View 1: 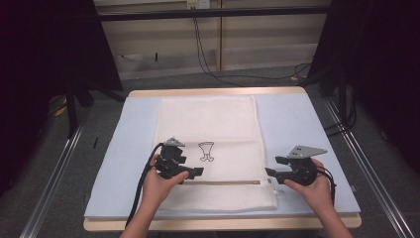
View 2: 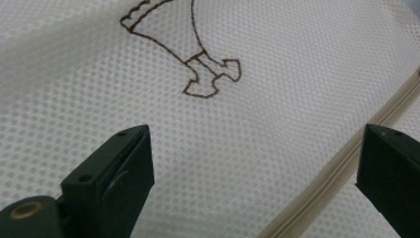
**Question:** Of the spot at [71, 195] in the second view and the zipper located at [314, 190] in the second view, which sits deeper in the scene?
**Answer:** the zipper located at [314, 190] in the second view

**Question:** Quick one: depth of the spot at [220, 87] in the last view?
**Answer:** 0.171 m

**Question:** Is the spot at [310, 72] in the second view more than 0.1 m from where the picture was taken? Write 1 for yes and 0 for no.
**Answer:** 1

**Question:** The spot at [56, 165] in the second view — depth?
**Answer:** 0.127 m

